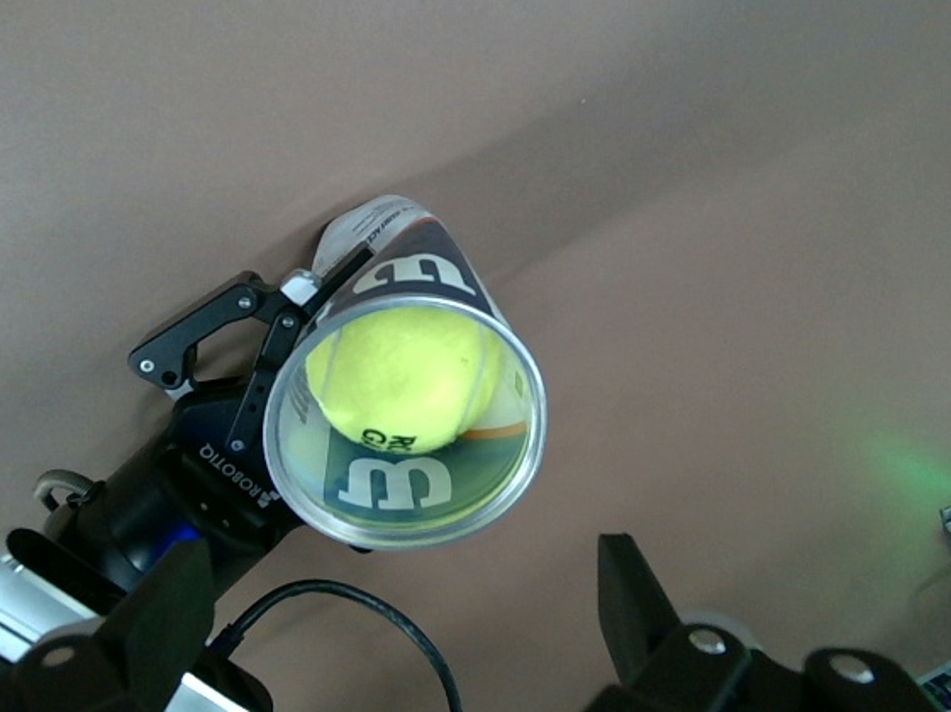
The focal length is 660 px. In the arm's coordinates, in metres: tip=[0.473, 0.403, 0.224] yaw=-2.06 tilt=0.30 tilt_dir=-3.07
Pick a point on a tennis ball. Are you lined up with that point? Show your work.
Tennis ball: at (402, 380)
Where the gripper would land: (384, 411)
Error right in the picture ≈ 0.007 m
Error up in the picture ≈ 0.012 m
Picture right, in the arm's axes = (cos(yaw), sin(yaw)) = (cos(-2.06), sin(-2.06)) = (-0.470, -0.883)
Picture up, in the arm's axes = (-sin(yaw), cos(yaw)) = (0.883, -0.470)
Move = error right · picture right + error up · picture up = 0.007 · (-0.470, -0.883) + 0.012 · (0.883, -0.470) = (0.007, -0.012) m
Goal = tip + move = (0.473, 0.403) + (0.007, -0.012) = (0.480, 0.391) m
Length of the move = √(0.007² + (-0.012)²) = 0.014 m
Lined up (within 0.02 m)? 0.014 < 0.02, so yes
